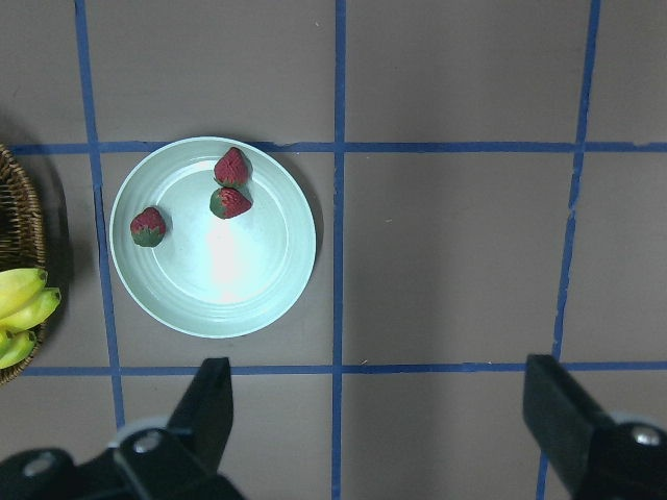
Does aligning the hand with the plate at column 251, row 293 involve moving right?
no
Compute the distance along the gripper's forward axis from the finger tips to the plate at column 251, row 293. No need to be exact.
~13 in
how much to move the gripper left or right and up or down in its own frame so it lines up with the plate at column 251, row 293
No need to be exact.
left by 4 in and down by 3 in
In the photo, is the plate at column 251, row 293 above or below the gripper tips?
above
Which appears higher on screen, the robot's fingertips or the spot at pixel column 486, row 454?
the robot's fingertips
